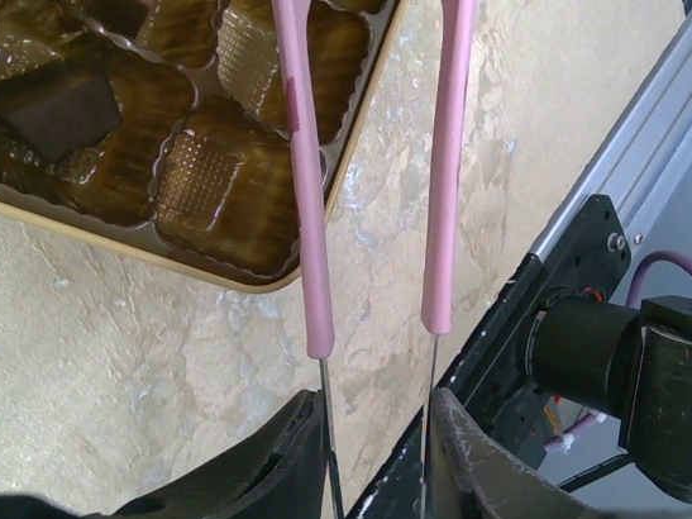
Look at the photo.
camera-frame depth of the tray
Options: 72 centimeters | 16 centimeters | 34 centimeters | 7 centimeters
16 centimeters

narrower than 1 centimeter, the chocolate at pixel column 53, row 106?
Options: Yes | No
No

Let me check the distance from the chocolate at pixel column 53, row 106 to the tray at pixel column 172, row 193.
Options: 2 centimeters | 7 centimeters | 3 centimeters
3 centimeters

